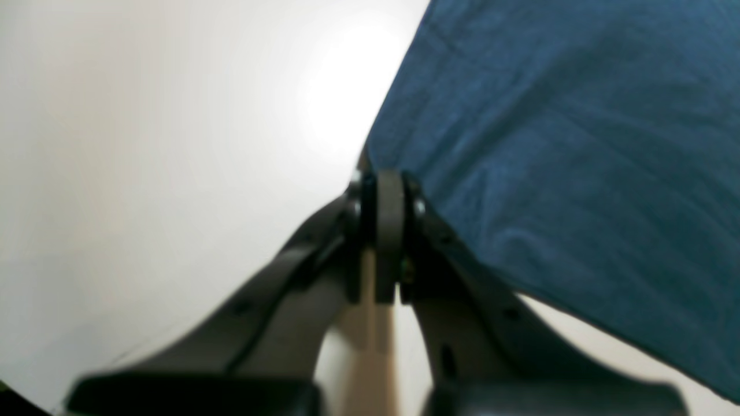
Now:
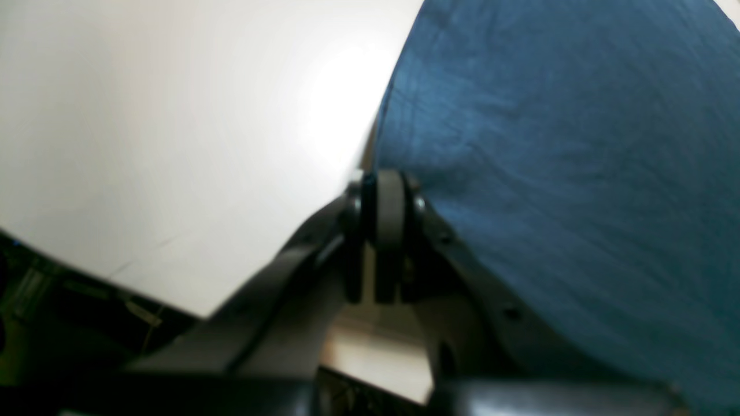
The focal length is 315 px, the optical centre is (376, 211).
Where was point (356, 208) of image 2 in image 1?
on the gripper
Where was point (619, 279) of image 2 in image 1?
out of view
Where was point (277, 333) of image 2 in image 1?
on the gripper
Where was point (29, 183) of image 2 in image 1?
out of view
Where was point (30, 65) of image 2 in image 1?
out of view
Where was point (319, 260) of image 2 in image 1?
on the gripper
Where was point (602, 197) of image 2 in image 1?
out of view
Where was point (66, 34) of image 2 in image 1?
out of view
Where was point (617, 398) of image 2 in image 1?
on the gripper
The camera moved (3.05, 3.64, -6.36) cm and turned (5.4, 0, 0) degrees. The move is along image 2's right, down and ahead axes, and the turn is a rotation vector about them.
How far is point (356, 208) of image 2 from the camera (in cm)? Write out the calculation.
In image 1: it moves with the camera, so can't triangulate
Depth by eye ≈ 10.2 cm
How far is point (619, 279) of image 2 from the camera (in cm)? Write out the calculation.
In image 1: out of view, so can't triangulate
Depth by eye ≈ 17.8 cm
